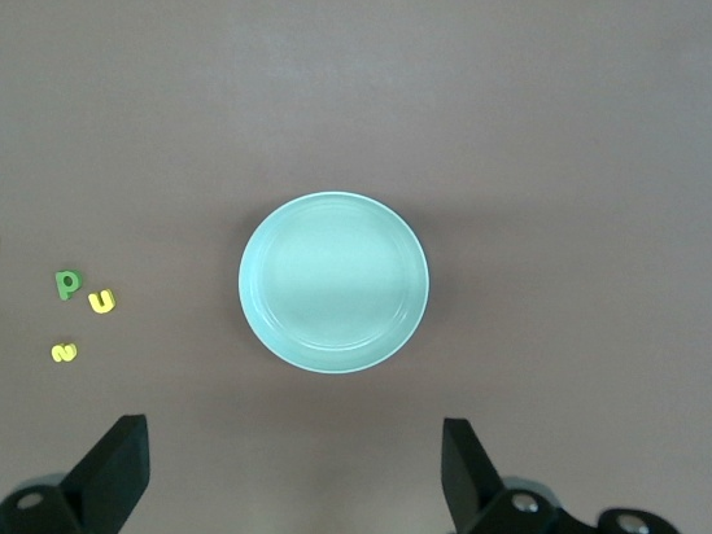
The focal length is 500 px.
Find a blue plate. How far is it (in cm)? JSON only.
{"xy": [332, 272], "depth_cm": 54.6}
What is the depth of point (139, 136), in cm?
51.9
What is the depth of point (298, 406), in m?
0.584
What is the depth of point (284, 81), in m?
0.504
